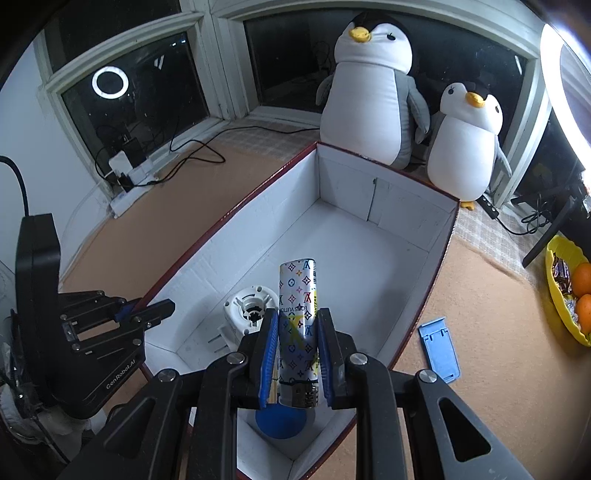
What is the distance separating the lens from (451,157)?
0.271m

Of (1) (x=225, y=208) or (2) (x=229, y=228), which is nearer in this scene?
(2) (x=229, y=228)

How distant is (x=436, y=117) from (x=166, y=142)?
636mm

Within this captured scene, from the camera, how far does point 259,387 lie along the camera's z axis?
0.067 meters

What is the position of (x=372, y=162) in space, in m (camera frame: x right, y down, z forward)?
(0.088, -0.109, 0.237)

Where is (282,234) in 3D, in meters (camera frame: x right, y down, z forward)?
(-0.020, -0.031, 0.312)

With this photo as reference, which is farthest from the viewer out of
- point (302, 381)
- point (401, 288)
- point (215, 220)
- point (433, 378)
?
point (215, 220)

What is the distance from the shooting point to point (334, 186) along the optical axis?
1.012ft

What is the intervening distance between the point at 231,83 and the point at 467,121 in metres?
0.586

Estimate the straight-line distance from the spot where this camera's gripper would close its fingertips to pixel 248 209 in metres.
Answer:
0.138

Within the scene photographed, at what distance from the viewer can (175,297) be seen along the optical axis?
19.8 cm

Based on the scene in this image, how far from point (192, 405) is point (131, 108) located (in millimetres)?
635

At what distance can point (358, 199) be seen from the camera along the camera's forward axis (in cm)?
29.8

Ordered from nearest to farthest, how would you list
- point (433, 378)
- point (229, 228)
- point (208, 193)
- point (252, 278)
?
1. point (433, 378)
2. point (229, 228)
3. point (252, 278)
4. point (208, 193)

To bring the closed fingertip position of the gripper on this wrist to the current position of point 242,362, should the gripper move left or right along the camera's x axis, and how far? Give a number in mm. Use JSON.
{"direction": "left", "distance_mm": 21}

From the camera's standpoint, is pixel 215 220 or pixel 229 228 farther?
pixel 215 220

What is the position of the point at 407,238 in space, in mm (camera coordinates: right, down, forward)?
(153, -25, 287)

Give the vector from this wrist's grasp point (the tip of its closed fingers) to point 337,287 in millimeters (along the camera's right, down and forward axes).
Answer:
(48, 0, 137)

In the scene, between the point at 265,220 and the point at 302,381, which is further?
the point at 265,220

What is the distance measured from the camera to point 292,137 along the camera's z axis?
0.478 m

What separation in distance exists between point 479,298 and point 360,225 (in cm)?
20.4

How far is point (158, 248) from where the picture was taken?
331mm

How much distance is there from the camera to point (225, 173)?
418mm

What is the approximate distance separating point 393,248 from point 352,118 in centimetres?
21.8

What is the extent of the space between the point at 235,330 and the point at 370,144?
33.3 cm

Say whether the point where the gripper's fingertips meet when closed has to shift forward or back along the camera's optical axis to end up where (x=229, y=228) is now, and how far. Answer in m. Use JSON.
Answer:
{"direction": "forward", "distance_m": 0.088}

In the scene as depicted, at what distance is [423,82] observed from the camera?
281mm
